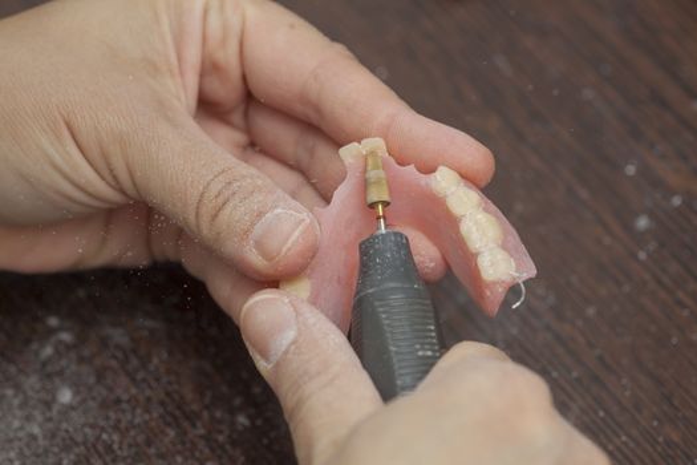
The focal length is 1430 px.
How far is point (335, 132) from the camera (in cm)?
43.9
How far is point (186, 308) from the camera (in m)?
0.452
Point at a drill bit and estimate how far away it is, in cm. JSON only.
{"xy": [376, 186], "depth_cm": 38.3}
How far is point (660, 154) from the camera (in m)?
0.476
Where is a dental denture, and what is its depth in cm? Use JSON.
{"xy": [417, 213], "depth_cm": 41.3}
